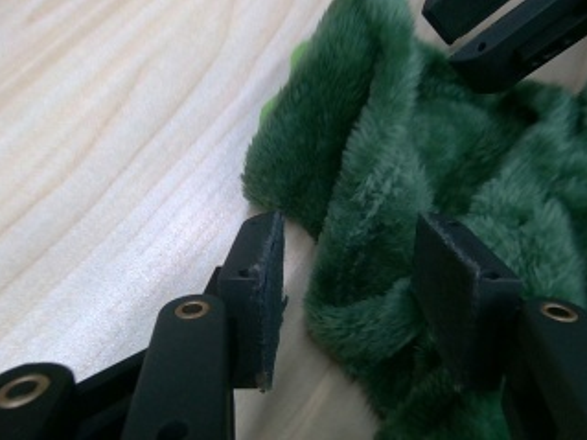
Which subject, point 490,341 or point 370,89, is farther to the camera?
point 370,89

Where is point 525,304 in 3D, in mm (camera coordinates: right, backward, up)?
(40, -66, -15)

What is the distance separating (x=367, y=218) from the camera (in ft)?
0.37

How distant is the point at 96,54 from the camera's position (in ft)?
0.51

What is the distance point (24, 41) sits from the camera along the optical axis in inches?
6.13

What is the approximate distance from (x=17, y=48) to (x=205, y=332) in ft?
0.49

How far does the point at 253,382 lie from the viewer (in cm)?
7.5

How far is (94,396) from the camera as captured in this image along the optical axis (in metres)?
0.06

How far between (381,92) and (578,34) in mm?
69

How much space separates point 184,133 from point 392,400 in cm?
11.3

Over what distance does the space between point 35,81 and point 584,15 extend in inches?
7.31

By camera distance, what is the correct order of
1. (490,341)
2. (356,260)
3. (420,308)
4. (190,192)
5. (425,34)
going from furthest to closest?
1. (425,34)
2. (190,192)
3. (356,260)
4. (420,308)
5. (490,341)

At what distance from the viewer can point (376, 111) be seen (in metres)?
0.11

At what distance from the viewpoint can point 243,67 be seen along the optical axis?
159 millimetres

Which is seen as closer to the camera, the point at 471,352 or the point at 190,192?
the point at 471,352

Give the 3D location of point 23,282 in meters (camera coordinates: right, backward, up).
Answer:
(-0.082, -0.125, -0.019)

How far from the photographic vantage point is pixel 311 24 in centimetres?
17.0

